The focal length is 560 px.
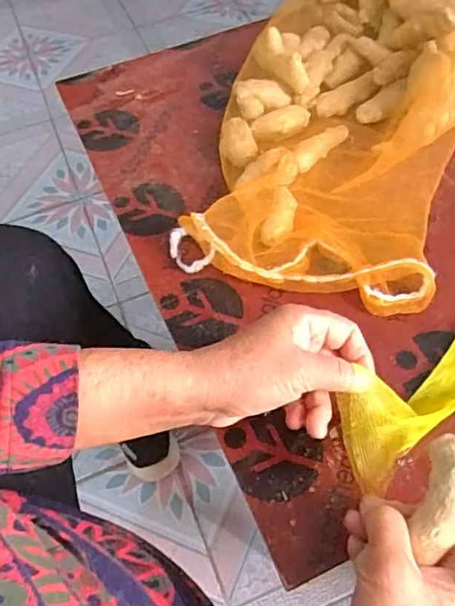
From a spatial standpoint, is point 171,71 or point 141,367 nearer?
point 141,367

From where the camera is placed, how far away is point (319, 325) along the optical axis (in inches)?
14.26

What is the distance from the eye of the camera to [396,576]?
289 mm

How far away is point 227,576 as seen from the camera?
2.596ft

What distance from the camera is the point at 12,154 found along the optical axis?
133.8cm

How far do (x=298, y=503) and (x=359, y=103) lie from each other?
428 millimetres

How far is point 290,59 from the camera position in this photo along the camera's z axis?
0.596 meters

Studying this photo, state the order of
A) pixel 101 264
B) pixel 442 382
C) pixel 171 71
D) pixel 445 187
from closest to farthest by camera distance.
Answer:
pixel 442 382 → pixel 445 187 → pixel 171 71 → pixel 101 264

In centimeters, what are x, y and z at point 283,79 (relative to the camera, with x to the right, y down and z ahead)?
(6.0, -24.0, 60.6)

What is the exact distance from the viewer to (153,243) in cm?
51.9

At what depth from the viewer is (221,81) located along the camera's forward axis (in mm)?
648

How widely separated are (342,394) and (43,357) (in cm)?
18.4

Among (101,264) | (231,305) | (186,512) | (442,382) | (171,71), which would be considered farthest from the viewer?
(101,264)

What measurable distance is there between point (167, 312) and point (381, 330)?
0.177 m

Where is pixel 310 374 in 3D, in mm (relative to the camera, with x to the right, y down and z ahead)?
(50, 43, 341)

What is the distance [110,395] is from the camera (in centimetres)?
33.2

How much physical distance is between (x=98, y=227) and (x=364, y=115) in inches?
28.41

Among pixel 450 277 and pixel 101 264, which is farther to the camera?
pixel 101 264

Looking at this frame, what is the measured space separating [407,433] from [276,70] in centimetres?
42.1

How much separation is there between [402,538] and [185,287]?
270mm

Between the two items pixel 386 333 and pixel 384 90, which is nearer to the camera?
pixel 386 333

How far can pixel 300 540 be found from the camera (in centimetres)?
36.6

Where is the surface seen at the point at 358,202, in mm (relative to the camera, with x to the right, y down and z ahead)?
(122, -93, 520)
